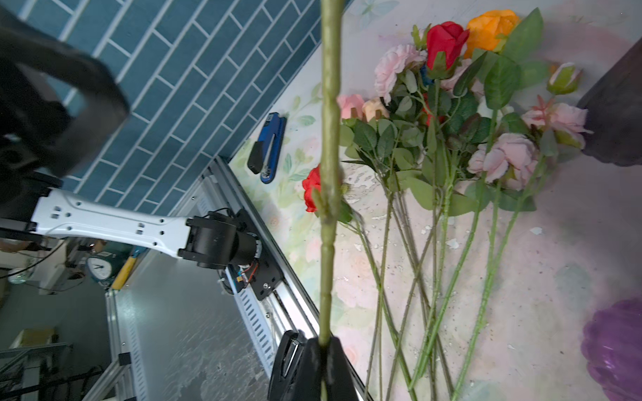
point (67, 37) distance from viewpoint - 40.9 cm
point (145, 23) distance from viewpoint - 45.3 cm
point (369, 157) distance from viewpoint - 41.7 cm
point (273, 294) distance from viewpoint - 45.7 cm
point (353, 304) distance from viewpoint - 37.8 cm
